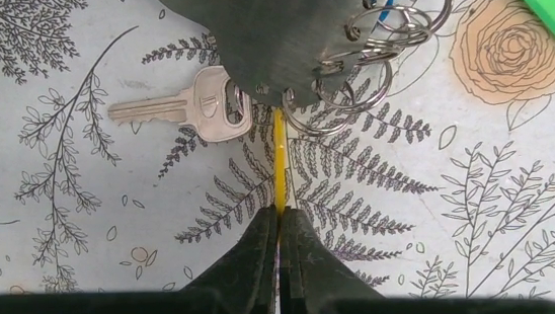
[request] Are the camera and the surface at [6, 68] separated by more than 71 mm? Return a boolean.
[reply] true
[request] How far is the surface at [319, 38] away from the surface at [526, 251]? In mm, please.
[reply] 114 mm
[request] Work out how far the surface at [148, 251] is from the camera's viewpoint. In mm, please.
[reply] 181 mm
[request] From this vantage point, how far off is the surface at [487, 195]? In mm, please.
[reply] 155 mm
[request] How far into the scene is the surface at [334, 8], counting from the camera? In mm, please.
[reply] 126 mm
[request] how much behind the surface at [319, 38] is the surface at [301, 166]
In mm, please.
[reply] 28 mm
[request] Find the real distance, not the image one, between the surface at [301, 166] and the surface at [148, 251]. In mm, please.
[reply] 75 mm
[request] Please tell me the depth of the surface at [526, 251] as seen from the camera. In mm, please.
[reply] 162 mm
